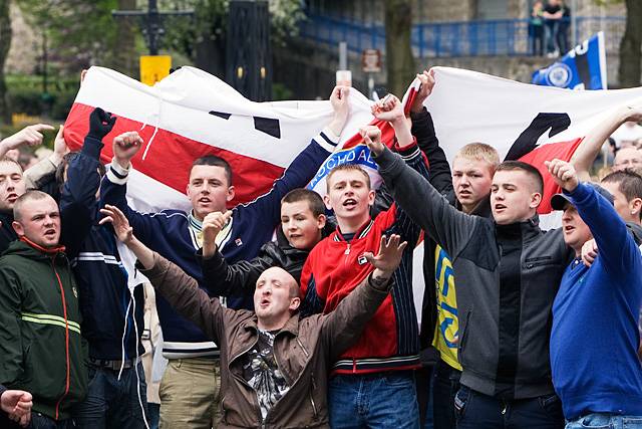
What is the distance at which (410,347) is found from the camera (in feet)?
45.0

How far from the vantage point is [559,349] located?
471 inches

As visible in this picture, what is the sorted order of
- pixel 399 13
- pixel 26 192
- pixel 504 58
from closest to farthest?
pixel 26 192, pixel 399 13, pixel 504 58

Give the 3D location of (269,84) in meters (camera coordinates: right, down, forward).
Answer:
(-0.63, -1.58, 30.59)

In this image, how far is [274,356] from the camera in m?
13.5

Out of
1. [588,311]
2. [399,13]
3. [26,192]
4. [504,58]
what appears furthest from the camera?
[504,58]

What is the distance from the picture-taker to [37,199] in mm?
14039

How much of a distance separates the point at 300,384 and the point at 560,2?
55241 mm

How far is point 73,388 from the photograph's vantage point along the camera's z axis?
13.8 meters

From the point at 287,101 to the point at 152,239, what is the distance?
71.6 inches

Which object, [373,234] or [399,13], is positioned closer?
[373,234]

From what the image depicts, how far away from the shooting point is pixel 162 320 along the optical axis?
1495 centimetres

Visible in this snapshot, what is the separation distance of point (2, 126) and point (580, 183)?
197 ft

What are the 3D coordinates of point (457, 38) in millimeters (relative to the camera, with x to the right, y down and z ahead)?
(4197, -5380, 76750)

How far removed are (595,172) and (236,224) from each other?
2292 cm

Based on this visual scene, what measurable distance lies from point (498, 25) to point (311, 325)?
6210cm

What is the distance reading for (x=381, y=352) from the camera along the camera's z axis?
13602 mm

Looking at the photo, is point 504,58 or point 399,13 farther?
point 504,58

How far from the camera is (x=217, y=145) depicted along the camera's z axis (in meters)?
16.3

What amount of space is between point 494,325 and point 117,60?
42.0 metres

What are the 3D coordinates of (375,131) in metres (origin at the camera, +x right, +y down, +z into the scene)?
(0.28, -0.43, 12.84)

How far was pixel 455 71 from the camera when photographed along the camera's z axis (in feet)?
50.8
